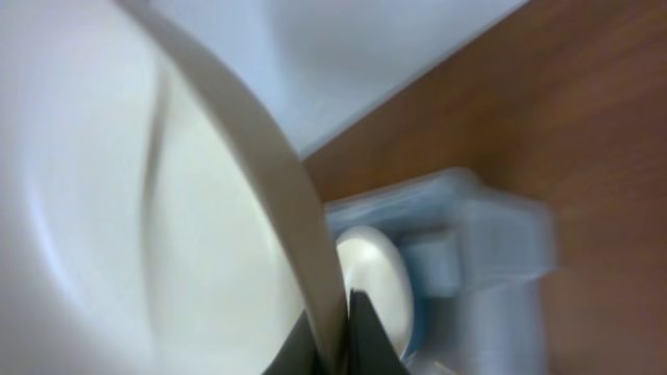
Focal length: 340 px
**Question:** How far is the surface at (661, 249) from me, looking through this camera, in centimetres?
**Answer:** 25.6

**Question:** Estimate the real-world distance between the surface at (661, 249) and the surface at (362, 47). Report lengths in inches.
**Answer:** 14.9

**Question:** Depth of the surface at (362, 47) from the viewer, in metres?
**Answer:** 0.462

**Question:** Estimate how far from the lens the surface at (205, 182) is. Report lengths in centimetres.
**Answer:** 11.7

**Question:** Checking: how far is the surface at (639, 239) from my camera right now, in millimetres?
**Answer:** 268

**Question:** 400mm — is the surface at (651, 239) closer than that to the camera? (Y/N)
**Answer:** Y.

